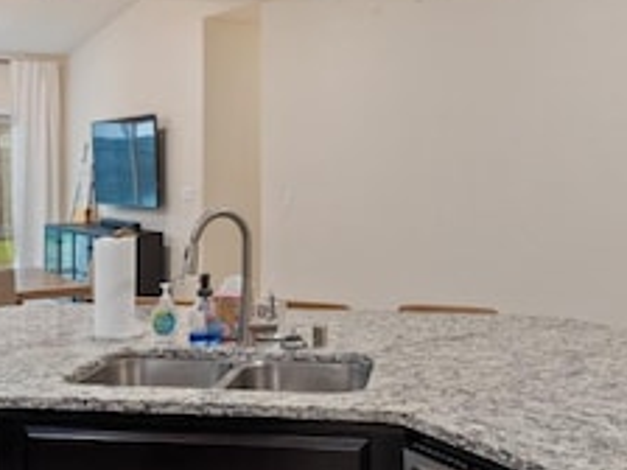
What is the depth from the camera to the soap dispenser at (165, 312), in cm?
234.0
